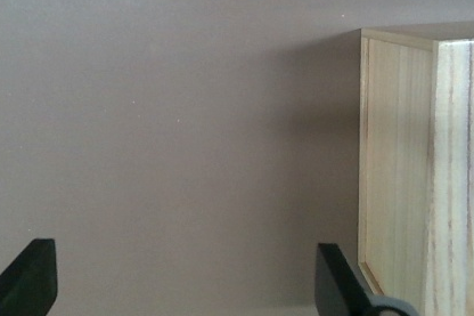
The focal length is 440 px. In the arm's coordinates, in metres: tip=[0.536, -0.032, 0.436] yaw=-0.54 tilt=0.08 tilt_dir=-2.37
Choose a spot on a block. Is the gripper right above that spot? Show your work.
Block: pixel (467, 233)
Where the gripper would land: (213, 92)
Gap right in the image: about 0.240 m
Gap up in the image: about -0.105 m
Image right, in the arm's axes = (cos(yaw), sin(yaw)) = (cos(-0.54), sin(-0.54)) = (0.858, -0.514)
Image up, in the arm's axes = (-sin(yaw), cos(yaw)) = (0.514, 0.858)
Move = gap right * image right + gap up * image up = 0.240 * (0.858, -0.514) + (-0.105) * (0.514, 0.858) = (0.152, -0.213) m
New position = tip + move = (0.536, -0.032) + (0.152, -0.213) = (0.688, -0.245) m
Length of the move = sqrt(0.152^2 + (-0.213)^2) = 0.262 m
Lined up (within 0.02 m)? 0.262 >= 0.02, so no
